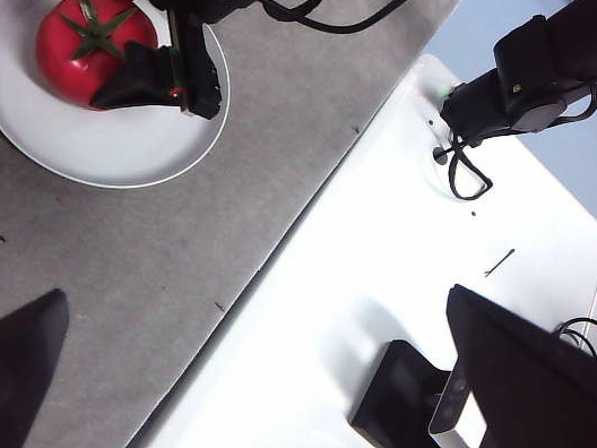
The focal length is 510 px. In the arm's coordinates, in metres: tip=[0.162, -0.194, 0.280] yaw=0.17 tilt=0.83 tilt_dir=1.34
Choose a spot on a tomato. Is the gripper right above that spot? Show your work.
Tomato: at (94, 45)
Where the gripper would land: (110, 357)
Offset right in the picture ≈ -0.039 m
Offset up in the picture ≈ 0.191 m
Picture right, in the arm's axes = (cos(yaw), sin(yaw)) = (cos(0.17), sin(0.17)) = (0.986, 0.169)
Picture up, in the arm's axes = (-sin(yaw), cos(yaw)) = (-0.169, 0.986)
Move = offset right × picture right + offset up × picture up = -0.039 × (0.986, 0.169) + 0.191 × (-0.169, 0.986) = (-0.071, 0.182) m
New position = tip + move = (0.162, -0.194) + (-0.071, 0.182) = (0.091, -0.012) m
Distance to move = √((-0.071)² + 0.182²) = 0.195 m
Lined up (within 0.02 m)? 0.195 ≥ 0.02, so no
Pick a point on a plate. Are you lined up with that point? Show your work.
Plate: at (117, 147)
Where the gripper would land: (110, 357)
Offset right in the picture ≈ -0.012 m
Offset up in the picture ≈ 0.147 m
Picture right, in the arm's axes = (cos(yaw), sin(yaw)) = (cos(0.17), sin(0.17)) = (0.986, 0.169)
Picture up, in the arm's axes = (-sin(yaw), cos(yaw)) = (-0.169, 0.986)
Move = offset right × picture right + offset up × picture up = -0.012 × (0.986, 0.169) + 0.147 × (-0.169, 0.986) = (-0.037, 0.143) m
New position = tip + move = (0.162, -0.194) + (-0.037, 0.143) = (0.125, -0.051) m
Distance to move = √((-0.037)² + 0.143²) = 0.148 m
Lined up (within 0.02 m)? 0.148 ≥ 0.02, so no
